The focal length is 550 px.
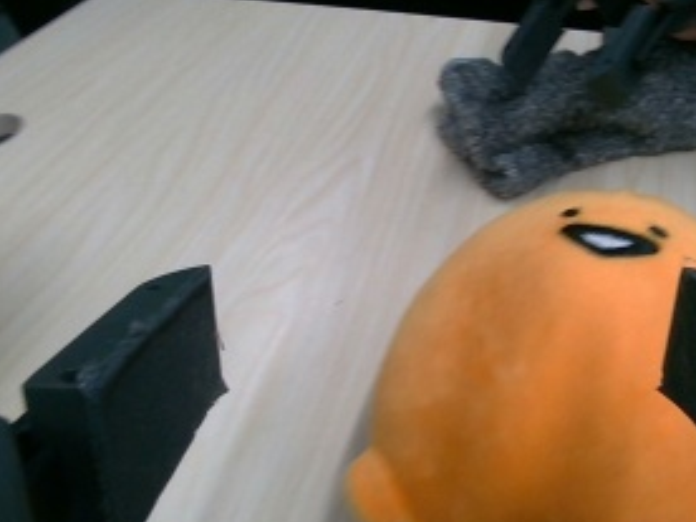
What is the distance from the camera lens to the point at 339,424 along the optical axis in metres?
0.236

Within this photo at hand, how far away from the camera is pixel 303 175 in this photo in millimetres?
351

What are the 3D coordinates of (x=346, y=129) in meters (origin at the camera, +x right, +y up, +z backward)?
(0.000, 0.091, -0.381)

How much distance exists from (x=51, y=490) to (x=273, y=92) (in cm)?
39.2

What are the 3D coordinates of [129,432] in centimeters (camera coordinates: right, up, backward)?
(-2.7, -2.1, -7.1)

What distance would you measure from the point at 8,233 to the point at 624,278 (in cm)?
34.3

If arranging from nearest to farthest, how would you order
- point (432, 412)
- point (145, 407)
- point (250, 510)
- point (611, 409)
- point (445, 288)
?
point (145, 407) < point (611, 409) < point (432, 412) < point (445, 288) < point (250, 510)

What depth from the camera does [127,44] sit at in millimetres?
501

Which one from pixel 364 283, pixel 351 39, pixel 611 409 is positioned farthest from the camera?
pixel 351 39

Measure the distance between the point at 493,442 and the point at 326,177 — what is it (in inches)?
9.38

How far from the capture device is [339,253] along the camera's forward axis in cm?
30.4

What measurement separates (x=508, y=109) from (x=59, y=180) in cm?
29.1

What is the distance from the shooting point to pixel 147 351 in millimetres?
75

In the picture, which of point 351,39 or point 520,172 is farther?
point 351,39

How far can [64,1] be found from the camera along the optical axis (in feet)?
4.644

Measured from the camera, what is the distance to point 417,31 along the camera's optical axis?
0.469 meters

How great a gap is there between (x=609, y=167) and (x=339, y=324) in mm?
196

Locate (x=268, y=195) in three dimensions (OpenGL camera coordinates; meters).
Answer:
(-0.048, 0.040, -0.342)

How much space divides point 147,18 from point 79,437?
0.558 m

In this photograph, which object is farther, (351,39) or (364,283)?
(351,39)

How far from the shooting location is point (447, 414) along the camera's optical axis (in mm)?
148

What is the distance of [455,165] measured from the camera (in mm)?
344
